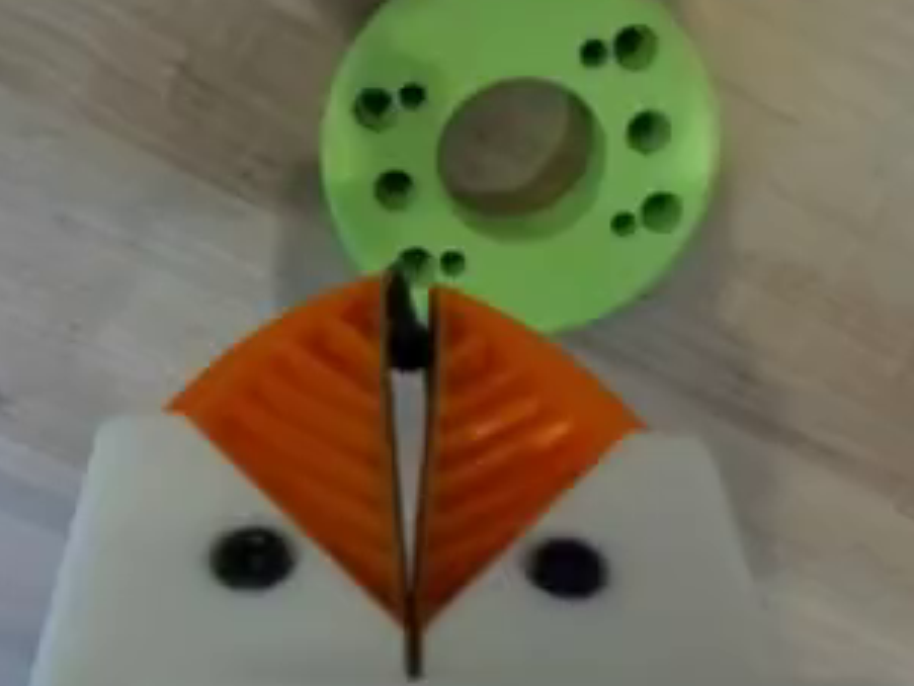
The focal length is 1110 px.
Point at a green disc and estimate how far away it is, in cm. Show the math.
Pixel: (511, 19)
Opposite edges: (338, 69), (708, 195)
Apparent size = √((708 - 338)² + (195 - 69)²) = 391 px
Real size ≈ 8.8 cm
Depth = focal length × real size / apparent size = 1110 × 8.8 / 391 = 25.0 cm
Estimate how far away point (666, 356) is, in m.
0.290
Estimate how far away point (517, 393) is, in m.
0.180
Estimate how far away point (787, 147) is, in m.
0.268
